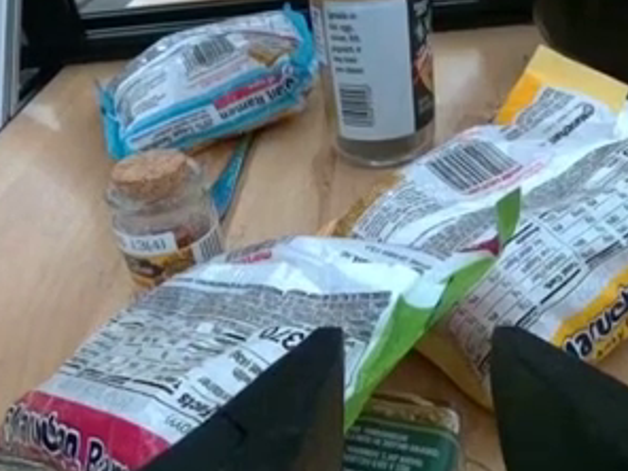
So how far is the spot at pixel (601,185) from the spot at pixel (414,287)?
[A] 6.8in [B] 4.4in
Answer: [B] 4.4in
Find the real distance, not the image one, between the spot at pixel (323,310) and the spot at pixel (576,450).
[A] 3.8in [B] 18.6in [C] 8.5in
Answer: [A] 3.8in
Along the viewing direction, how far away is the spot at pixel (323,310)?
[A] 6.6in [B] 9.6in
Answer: [A] 6.6in
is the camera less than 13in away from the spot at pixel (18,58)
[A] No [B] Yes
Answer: [A] No
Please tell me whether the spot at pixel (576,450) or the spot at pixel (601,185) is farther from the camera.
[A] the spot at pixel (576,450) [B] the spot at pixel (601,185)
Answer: [B] the spot at pixel (601,185)
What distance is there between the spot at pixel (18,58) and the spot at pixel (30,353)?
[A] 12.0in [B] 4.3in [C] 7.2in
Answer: [A] 12.0in
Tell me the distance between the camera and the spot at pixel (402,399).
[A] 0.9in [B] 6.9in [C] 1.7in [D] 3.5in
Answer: [B] 6.9in
